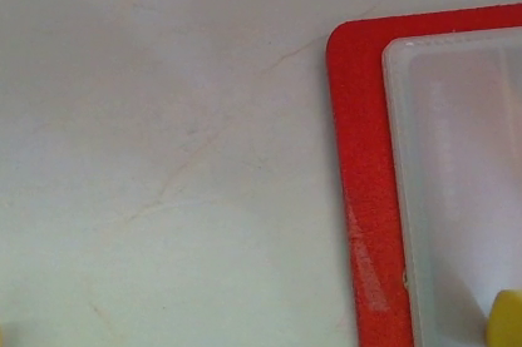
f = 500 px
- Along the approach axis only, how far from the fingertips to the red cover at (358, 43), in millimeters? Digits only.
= 36
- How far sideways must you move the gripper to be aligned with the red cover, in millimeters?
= right 26
